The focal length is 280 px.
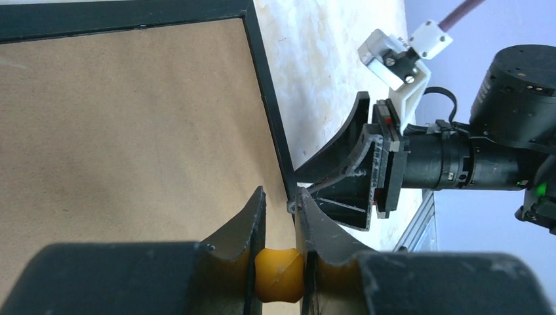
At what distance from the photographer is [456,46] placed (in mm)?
552

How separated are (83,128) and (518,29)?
647mm

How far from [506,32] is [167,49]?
579mm

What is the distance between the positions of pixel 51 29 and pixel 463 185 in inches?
12.23

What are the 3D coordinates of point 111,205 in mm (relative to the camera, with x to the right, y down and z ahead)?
(-113, 32, 184)

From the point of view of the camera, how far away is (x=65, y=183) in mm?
166

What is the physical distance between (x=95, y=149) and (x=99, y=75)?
46mm

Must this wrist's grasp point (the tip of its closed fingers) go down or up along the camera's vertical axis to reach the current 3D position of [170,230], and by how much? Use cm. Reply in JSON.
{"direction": "down", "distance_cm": 3.6}

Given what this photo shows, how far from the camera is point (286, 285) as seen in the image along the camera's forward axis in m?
0.084

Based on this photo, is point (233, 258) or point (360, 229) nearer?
point (233, 258)

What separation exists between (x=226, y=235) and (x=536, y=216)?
9.94 inches

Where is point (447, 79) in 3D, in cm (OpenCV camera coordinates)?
(34.3, -16.3, 58.5)

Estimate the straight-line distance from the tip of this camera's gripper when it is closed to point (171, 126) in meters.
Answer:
0.112

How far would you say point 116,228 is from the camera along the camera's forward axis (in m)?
0.188

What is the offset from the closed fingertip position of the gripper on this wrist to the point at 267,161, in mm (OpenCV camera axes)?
(-16, -16, 136)

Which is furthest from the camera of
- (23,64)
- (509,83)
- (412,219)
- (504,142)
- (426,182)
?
(412,219)

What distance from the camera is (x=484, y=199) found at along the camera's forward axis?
661mm

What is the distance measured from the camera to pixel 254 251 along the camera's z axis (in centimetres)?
9.8

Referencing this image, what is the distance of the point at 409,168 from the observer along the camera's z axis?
0.241 meters

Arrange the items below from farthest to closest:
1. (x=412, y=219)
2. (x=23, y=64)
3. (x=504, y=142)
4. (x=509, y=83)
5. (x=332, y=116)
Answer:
(x=412, y=219) > (x=332, y=116) > (x=504, y=142) > (x=509, y=83) > (x=23, y=64)

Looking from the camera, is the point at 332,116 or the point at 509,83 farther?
the point at 332,116

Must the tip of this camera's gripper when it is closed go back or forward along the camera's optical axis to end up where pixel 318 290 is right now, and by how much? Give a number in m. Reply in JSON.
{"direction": "back", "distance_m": 0.075}

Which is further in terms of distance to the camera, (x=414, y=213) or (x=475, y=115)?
(x=414, y=213)

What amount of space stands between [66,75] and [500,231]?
2.776 ft

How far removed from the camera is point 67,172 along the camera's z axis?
0.166 m

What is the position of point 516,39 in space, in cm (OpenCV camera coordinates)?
(41.0, -20.6, 49.1)

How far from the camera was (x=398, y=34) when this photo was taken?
521 mm
